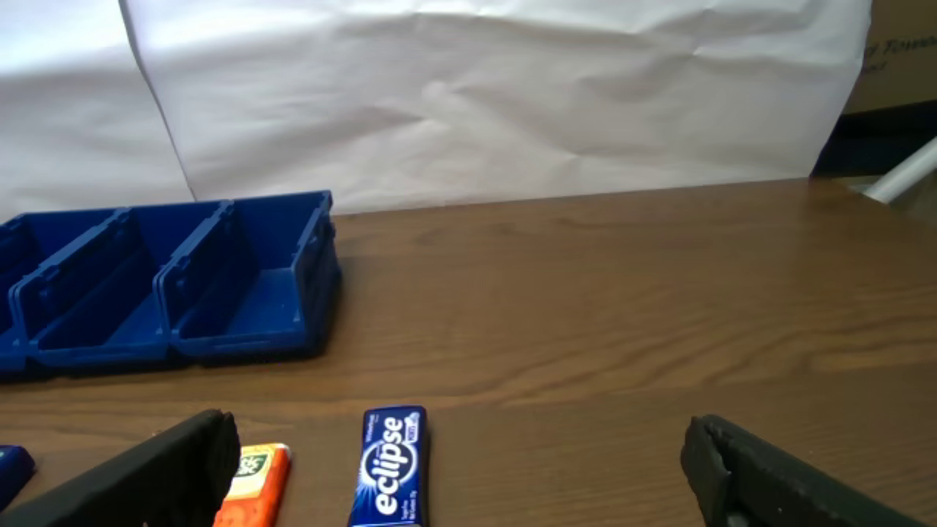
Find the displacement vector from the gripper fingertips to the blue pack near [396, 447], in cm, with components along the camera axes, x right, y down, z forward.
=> (-3.8, 6.8, 16.3)
